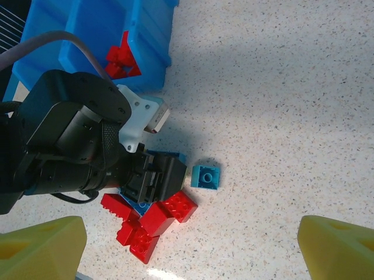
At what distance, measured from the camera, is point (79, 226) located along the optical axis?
0.089m

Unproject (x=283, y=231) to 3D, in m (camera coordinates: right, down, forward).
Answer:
(0.120, 0.113, 0.287)

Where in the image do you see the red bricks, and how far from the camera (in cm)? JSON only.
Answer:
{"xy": [154, 218], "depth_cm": 33.2}

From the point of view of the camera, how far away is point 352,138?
279mm

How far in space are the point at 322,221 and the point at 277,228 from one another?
234mm

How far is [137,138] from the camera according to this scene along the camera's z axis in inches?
10.72

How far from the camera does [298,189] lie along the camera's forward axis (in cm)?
29.1

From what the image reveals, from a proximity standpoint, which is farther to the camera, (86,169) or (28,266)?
(86,169)

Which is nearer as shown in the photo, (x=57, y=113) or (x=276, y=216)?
(x=57, y=113)

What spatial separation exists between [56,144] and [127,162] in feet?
0.325

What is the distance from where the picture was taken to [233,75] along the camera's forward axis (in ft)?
1.212

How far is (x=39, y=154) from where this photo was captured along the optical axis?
17.1cm

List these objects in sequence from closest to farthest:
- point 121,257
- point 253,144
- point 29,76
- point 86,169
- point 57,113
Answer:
1. point 57,113
2. point 86,169
3. point 253,144
4. point 121,257
5. point 29,76

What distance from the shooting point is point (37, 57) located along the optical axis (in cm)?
48.3

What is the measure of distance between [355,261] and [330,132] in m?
0.270

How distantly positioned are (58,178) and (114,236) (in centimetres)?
22.8

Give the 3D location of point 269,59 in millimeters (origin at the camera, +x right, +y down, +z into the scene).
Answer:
(126, -127, 349)

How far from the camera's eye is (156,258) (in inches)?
13.75

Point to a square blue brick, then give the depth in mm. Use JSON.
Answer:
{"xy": [205, 177], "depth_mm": 333}
